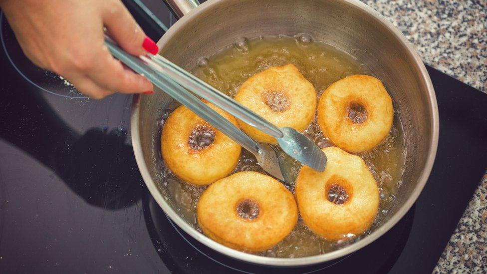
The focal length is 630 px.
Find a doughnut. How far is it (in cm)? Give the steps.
Position in the image: (247, 211)
Edges: (196, 210), (296, 212)
Apparent size = √((296 − 196)² + (212 − 210)²) = 100 px
Physical size ≈ 8.8 cm
Depth = focal length × physical size ÷ apparent size = 630 × 8.8 ÷ 100 = 55.4 cm
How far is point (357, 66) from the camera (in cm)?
64.6
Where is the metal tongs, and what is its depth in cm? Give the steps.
Position in the image: (217, 98)
Edges: (105, 40), (322, 170)
Apparent size = √((322 − 105)² + (170 − 40)²) = 253 px
Physical size ≈ 21.2 cm
Depth = focal length × physical size ÷ apparent size = 630 × 21.2 ÷ 253 = 52.8 cm
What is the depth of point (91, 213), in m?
0.573
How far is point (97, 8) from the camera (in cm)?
46.2
